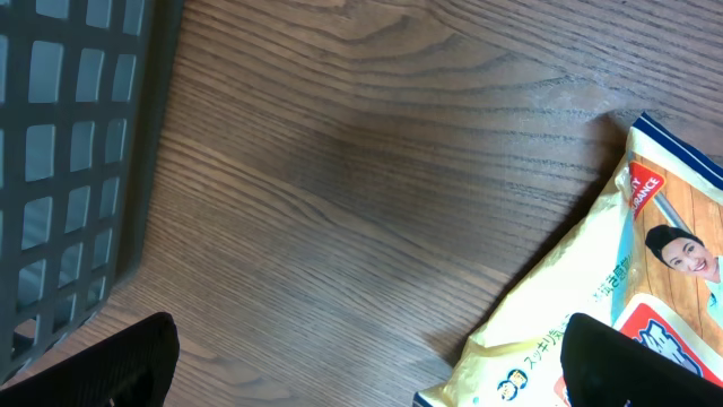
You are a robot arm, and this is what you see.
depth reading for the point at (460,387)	22.1 cm.
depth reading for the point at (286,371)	28.7 cm.
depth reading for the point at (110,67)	18.6 cm.
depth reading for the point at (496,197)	22.2 cm.
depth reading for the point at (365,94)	22.5 cm.
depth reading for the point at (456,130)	21.8 cm.
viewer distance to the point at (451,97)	21.5 cm.
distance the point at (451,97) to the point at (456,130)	1.9 cm.
